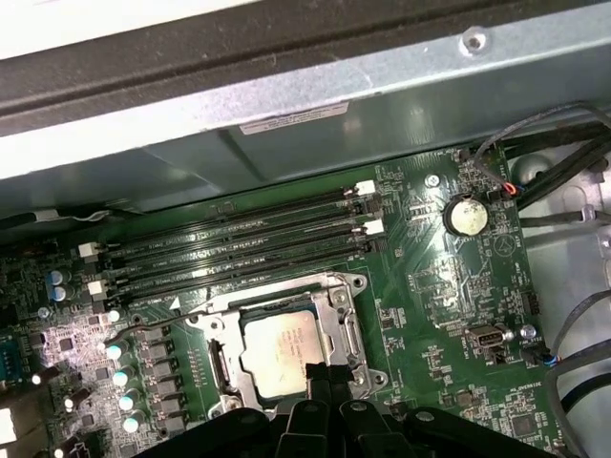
Q1. If you measured straight from point [164, 371] to the cpu cover at [342, 330] with a ruler, what would you get?
A1. 3.9 inches

Q2. Distance of the cpu cover at [342, 330] from the lens?
A2. 8.1 inches

Q3. What depth would a depth sensor at the camera report for point [52, 330]?
A3. 8.3 inches

Q4. How far off is point [572, 395] from whoever took this picture?
A4. 8.5 inches

Q5. Give the depth of point [530, 256] relative to the camera.
A5. 8.9 inches

